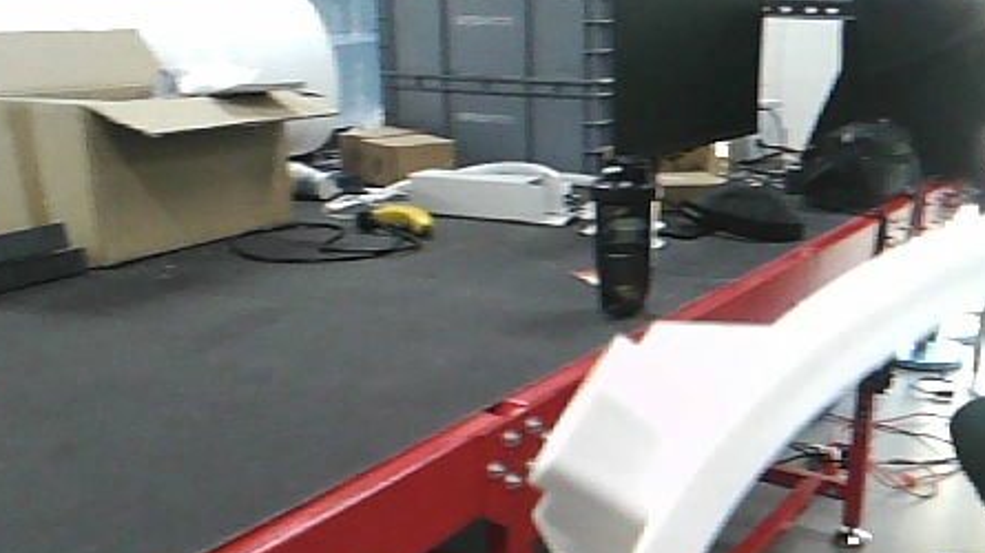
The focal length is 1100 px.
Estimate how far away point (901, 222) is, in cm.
225.3
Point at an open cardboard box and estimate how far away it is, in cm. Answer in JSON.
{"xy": [120, 162], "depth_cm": 162.0}
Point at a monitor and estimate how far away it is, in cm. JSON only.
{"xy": [689, 51], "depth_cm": 185.9}
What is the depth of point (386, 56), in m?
2.37
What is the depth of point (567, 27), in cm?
235.6
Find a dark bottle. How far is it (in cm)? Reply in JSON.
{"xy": [623, 240], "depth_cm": 140.3}
